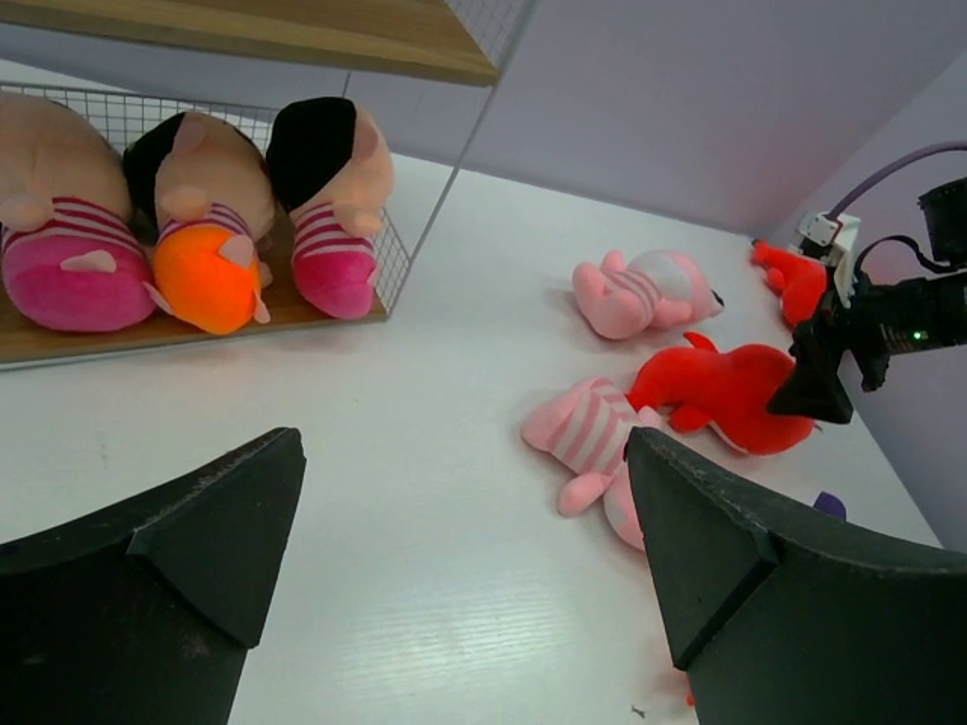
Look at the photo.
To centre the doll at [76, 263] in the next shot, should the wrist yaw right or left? left
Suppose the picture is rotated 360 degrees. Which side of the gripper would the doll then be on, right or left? left
